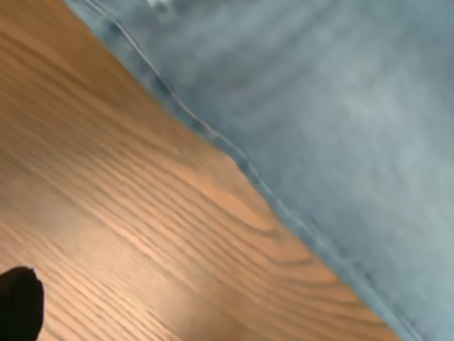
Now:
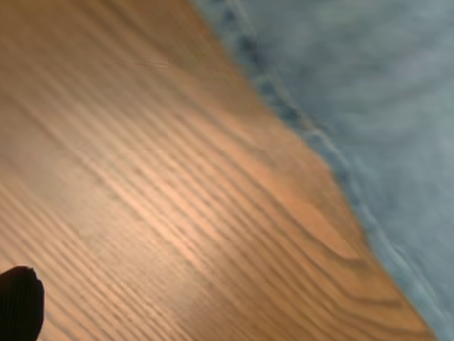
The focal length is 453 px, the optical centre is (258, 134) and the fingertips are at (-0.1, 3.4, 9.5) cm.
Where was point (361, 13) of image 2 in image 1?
[226, 49]
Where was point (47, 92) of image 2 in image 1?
[25, 140]
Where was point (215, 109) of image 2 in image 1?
[146, 133]
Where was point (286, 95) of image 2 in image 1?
[190, 111]
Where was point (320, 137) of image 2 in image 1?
[220, 138]
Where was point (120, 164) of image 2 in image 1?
[85, 186]
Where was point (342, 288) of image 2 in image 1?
[267, 256]
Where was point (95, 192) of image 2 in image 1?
[68, 211]
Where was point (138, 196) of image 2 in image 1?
[101, 209]
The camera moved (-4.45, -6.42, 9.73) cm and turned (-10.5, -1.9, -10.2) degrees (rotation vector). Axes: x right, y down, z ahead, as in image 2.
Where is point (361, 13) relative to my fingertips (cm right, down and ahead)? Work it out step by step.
In image 1: (226, 49)
Lens distortion: small
Corrected for the turn = (226, 49) rotated by (10.5, 1.9, 10.2) degrees = (264, -44)
Disparity in x = 264 - 361 = -97 px
Pixels from centre = 264 - 258 = 6 px
Depth = (focal length * move right - pixels from centre * move ahead) / disparity = (453 * (-4.45) - 6 * 9.73) / (-97) = (-2015.85 - 58.38) / (-97) = -2074.23 / (-97) = 21.4 cm
Right of the camera = (x - centre x) * depth / focal length = (361 - 258) * 21.4 / 453 = 4.9 cm
Down from the camera = (y - centre y) * depth / focal length = (13 - 134) * 21.4 / 453 = -5.7 cm
From the fingertips = (right, down, depth) - fingertips = (4.9, -5.7, 21.4) - (-0.1, 3.4, 9.5) = (5.0, -9.1, 11.9) cm
Between the fingers? no
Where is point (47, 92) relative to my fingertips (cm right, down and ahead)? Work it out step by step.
In image 1: (25, 140)
Lens distortion: small
Corrected for the turn = (25, 140) rotated by (10.5, 1.9, 10.2) degrees = (49, 17)
Disparity in y = 17 - 92 = -75 px
Pixels from centre = 17 - 134 = -117 px
Depth = (focal length * move down - pixels from centre * move ahead) / disparity = (453 * (-6.42) - (-117) * 9.73) / (-75) = (-2908.26 - (-1138.41)) / (-75) = -1769.85 / (-75) = 23.6 cm
Right of the camera = (x - centre x) * depth / focal length = (47 - 258) * 23.6 / 453 = -11.0 cm
Down from the camera = (y - centre y) * depth / focal length = (92 - 134) * 23.6 / 453 = -2.2 cm
From the fingertips = (right, down, depth) - fingertips = (-11.0, -2.2, 23.6) - (-0.1, 3.4, 9.5) = (-10.9, -5.6, 14.1) cm
Between the fingers? no
